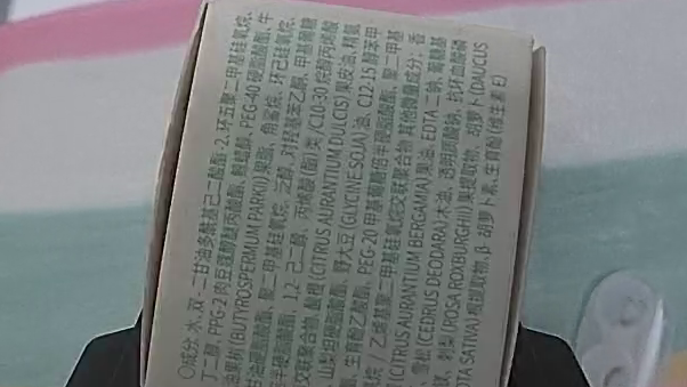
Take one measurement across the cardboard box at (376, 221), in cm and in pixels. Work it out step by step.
Physical span ≈ 4.6 cm
Endpoints: (156, 193), (528, 241)
Span in pixels = √((528 - 156)² + (241 - 193)²) = 375 px
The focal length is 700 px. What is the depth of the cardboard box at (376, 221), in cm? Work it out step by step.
Distance = focal length × physical span / span in pixels = 700 × 4.6 / 375 = 8.6 cm
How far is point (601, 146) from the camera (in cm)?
28.8
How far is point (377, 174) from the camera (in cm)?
8.5
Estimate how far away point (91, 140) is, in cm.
33.0
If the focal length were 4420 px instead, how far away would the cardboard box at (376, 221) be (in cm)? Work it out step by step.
Distance = focal length × physical span / span in pixels = 4420 × 4.6 / 375 = 54.2 cm
